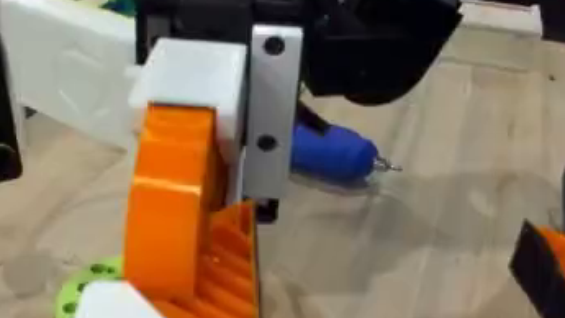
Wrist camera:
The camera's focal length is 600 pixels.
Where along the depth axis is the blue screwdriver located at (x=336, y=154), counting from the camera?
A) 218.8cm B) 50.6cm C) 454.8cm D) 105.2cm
B
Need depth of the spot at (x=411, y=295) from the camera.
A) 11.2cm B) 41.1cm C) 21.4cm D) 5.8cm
B
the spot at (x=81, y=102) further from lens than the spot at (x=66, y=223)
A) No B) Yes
A
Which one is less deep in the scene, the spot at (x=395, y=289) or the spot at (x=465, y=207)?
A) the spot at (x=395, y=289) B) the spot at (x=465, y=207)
A
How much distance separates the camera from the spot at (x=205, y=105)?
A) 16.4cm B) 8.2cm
A
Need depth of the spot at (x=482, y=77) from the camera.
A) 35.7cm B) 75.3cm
B
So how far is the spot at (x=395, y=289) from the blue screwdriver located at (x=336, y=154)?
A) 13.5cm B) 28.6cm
A
